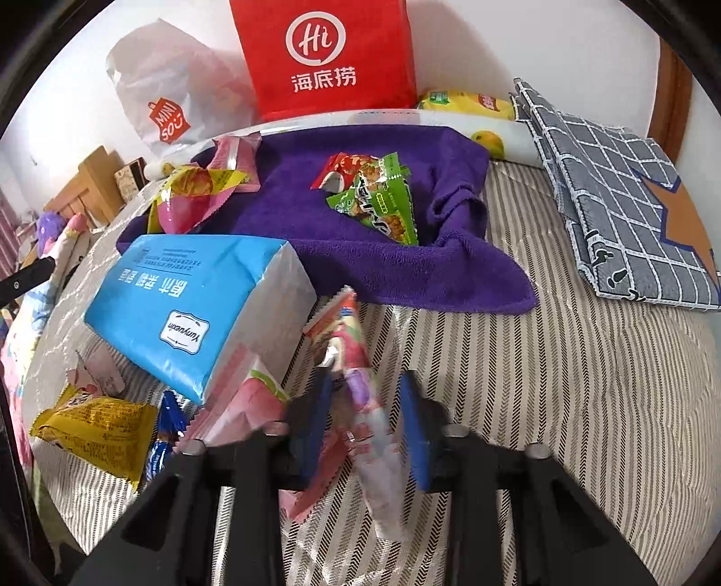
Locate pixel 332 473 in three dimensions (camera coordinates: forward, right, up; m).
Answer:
(0.112, -0.016, -0.077)

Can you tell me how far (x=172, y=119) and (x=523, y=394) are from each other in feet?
1.87

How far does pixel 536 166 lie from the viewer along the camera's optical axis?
9.81 inches

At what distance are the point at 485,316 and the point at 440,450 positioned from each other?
10.5 centimetres

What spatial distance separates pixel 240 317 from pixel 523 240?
0.667 ft

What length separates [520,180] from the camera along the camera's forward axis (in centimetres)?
24.1

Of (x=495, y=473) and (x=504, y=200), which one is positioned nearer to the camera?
(x=495, y=473)

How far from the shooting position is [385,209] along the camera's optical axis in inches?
6.58

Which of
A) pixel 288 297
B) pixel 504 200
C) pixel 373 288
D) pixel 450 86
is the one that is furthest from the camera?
pixel 450 86

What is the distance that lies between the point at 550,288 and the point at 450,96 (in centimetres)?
30.2

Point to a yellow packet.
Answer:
(99, 433)

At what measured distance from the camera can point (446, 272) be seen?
0.462ft

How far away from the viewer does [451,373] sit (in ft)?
0.45

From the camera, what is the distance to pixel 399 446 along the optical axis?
0.395ft

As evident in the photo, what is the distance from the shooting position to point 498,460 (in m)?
0.06

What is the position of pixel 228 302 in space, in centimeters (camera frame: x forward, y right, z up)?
(10.6, -5.7, 0.2)

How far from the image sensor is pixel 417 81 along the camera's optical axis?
0.34m

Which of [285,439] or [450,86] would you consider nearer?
[285,439]
